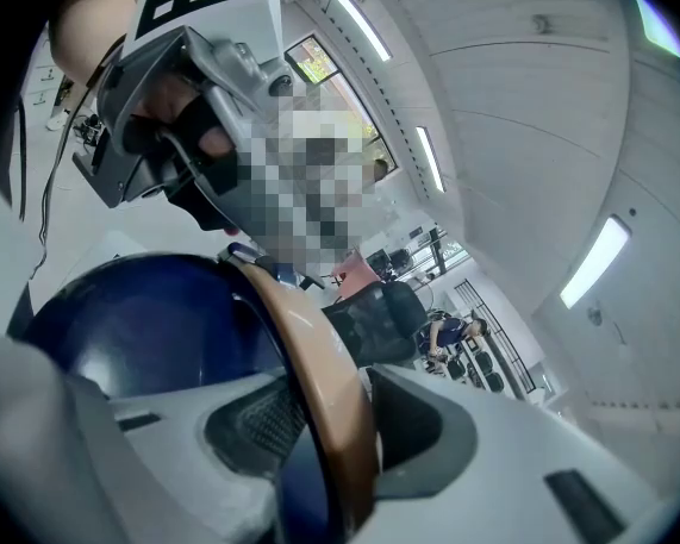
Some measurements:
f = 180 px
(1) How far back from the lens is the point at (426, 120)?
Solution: 2.08 meters.
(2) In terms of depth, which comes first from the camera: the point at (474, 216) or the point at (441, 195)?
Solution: The point at (474, 216).
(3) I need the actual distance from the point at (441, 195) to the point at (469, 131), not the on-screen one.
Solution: 1.87 meters.
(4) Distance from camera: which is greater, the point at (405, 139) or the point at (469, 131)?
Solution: The point at (405, 139).
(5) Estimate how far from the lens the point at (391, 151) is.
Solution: 3.58 meters.
